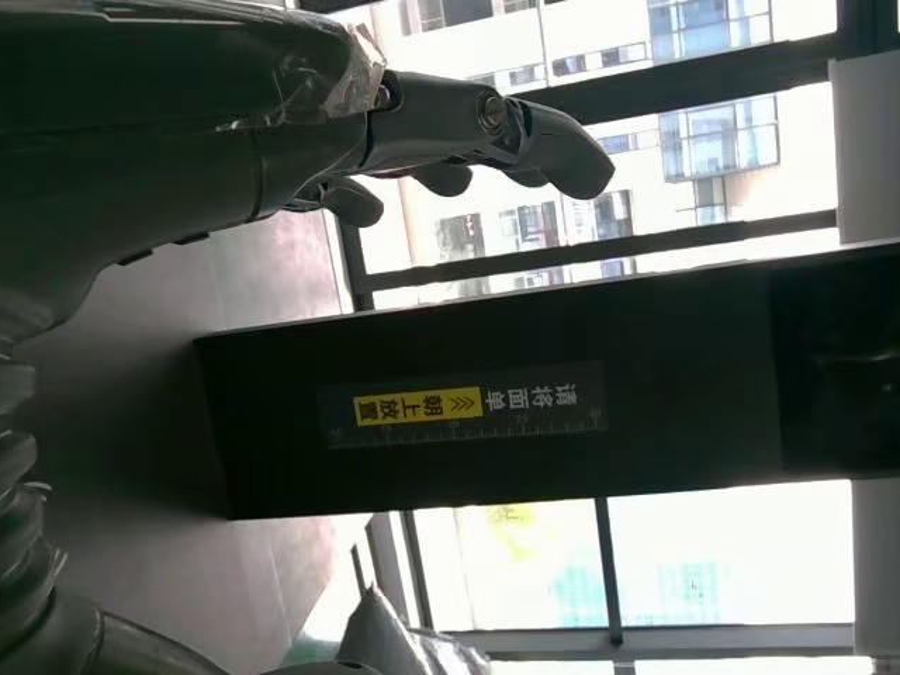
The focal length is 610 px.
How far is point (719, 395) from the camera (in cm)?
34.9
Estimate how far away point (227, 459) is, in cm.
41.4
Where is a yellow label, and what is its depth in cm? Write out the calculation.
Location: (438, 404)
Edges: (354, 411), (482, 401)
Apparent size = √((482 − 354)² + (411 − 401)²) = 128 px
Actual size ≈ 8.3 cm
Depth = focal length × actual size / apparent size = 610 × 8.3 / 128 = 39.6 cm
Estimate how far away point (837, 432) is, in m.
0.339
